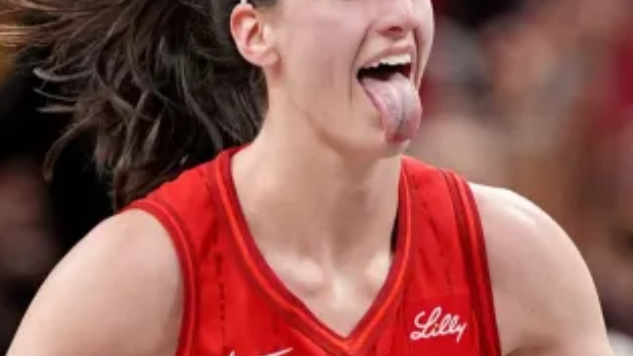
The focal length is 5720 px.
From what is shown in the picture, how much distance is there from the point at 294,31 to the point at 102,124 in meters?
1.01

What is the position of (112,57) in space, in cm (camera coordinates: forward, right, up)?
(905, -32, 19)

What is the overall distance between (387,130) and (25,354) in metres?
0.60

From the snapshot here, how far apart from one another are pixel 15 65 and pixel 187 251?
5.22ft

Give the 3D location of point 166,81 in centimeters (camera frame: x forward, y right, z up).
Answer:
(902, -24, 15)

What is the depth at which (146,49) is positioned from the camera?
8997 mm

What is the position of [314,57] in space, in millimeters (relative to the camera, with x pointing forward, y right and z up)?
(8121, -3, 171)

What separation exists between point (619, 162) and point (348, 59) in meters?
8.03

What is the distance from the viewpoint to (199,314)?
26.8ft

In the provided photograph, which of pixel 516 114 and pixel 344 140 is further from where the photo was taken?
pixel 516 114

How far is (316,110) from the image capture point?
8.17 m

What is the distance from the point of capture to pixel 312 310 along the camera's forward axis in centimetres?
824

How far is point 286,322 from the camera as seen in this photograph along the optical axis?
821 centimetres

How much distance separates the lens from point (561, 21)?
17.7m

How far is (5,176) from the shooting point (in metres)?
13.8

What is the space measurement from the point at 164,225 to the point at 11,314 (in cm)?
481

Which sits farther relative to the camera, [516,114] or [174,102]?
[516,114]

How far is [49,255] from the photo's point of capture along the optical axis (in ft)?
43.0

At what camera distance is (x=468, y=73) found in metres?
17.5

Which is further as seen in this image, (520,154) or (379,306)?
(520,154)

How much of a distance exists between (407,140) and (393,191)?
0.88 feet
